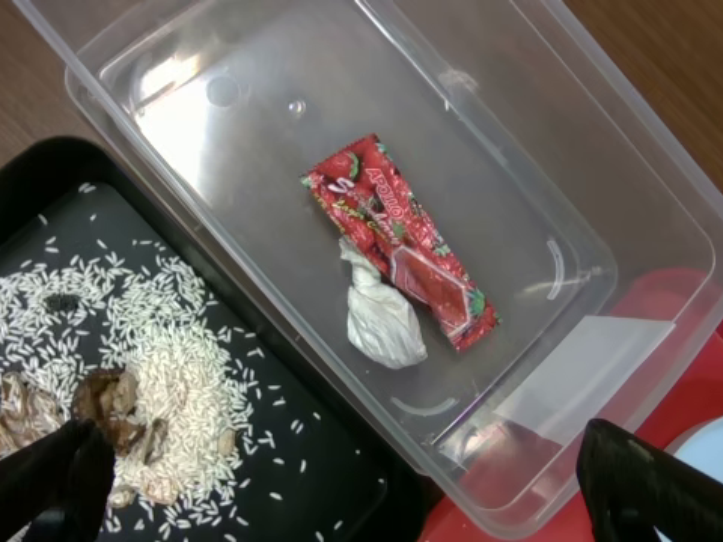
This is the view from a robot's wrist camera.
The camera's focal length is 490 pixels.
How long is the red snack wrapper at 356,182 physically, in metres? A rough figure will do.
Roughly 0.13 metres
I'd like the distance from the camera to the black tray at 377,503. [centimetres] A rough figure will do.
Roughly 28 centimetres
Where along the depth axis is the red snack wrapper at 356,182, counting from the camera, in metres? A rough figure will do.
Roughly 0.28 metres
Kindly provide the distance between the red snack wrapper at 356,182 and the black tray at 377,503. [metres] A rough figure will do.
Roughly 0.18 metres
